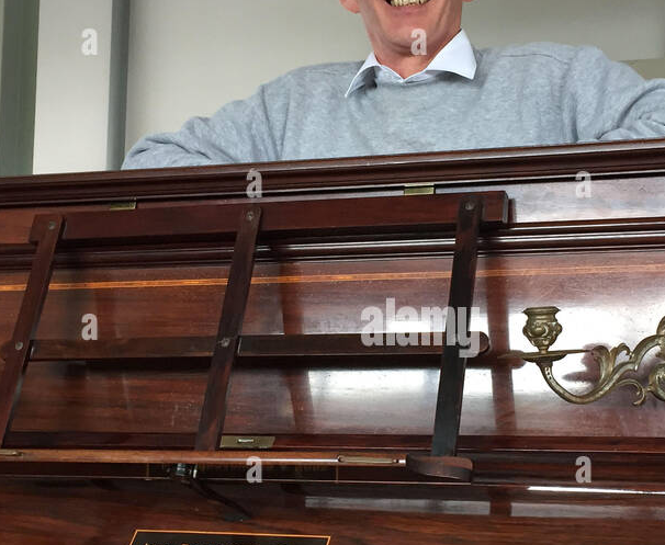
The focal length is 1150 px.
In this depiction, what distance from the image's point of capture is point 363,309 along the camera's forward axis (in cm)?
179

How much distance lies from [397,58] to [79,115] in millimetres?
5738

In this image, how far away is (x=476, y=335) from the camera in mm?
1672

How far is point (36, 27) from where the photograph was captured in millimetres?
4473

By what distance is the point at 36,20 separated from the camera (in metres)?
4.51

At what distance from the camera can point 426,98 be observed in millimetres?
2401

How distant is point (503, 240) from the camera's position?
5.65 feet

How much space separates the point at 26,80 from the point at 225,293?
2971 millimetres

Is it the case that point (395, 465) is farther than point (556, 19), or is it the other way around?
point (556, 19)

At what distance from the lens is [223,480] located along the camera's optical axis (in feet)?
5.42

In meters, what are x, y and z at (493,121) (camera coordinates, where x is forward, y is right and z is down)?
(2.29, 0.32, -0.30)

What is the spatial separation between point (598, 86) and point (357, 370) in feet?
2.71

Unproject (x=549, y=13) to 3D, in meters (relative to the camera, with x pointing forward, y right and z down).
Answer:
(6.87, 1.28, -1.52)

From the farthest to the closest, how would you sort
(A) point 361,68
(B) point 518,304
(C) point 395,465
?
1. (A) point 361,68
2. (B) point 518,304
3. (C) point 395,465

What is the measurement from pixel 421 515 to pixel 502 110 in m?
0.99

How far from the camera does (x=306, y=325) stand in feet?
5.97

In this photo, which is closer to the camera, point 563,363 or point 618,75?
point 563,363

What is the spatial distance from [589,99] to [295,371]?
84cm

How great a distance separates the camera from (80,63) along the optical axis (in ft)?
26.6

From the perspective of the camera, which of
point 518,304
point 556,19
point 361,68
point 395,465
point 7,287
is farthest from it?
point 556,19

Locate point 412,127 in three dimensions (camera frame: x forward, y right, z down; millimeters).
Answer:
(2346, 162, -289)

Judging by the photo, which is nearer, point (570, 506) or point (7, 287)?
point (570, 506)

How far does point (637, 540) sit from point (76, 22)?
24.2 feet
